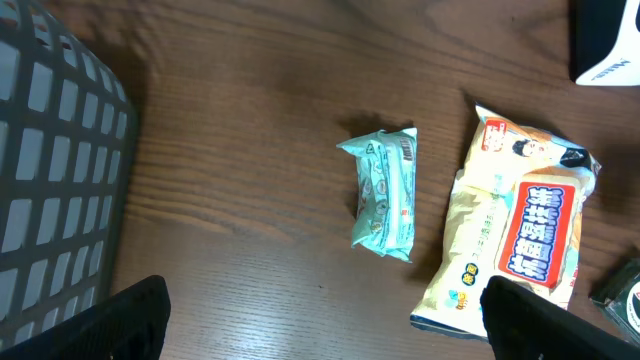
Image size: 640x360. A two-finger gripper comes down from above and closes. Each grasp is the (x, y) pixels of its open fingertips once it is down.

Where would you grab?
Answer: [[346, 187], [420, 193]]

